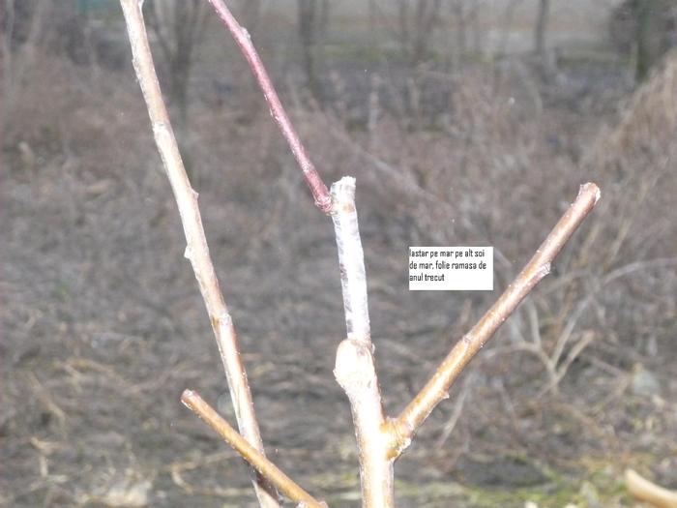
How much is the width of the upright vertical branch at x=361, y=353 in metres? Format: JSON
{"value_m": 0.012}

The angled branch at x=489, y=322: how wide in metres? Format: JSON
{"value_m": 0.007}

Next: overall length of the white plastic film wrap. Measure in metres. Format: JSON
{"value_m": 0.057}

Need the angled branch at x=489, y=322's length. Measure in metres. Format: JSON
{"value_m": 0.118}

Estimate the white plastic film wrap's real width, not how big it looks in the image. Measure in metres. Format: JSON
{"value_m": 0.009}

Depth reading at the angled branch at x=489, y=322 in metres? Format: JSON
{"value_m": 0.534}

